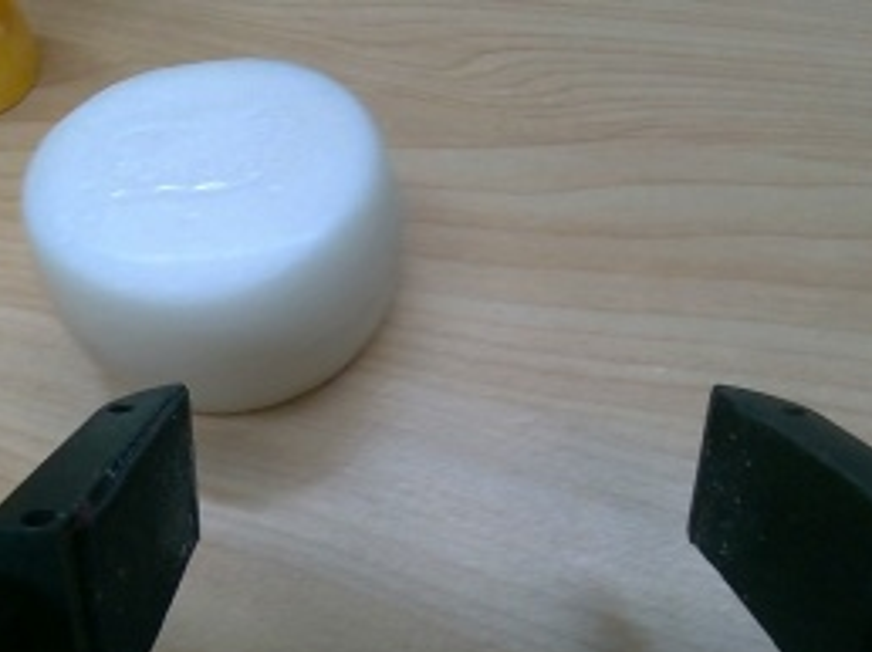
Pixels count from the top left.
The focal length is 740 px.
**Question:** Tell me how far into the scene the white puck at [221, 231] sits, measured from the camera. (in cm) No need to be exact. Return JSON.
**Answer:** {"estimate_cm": 12}

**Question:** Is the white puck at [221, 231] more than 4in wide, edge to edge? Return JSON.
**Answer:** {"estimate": false}

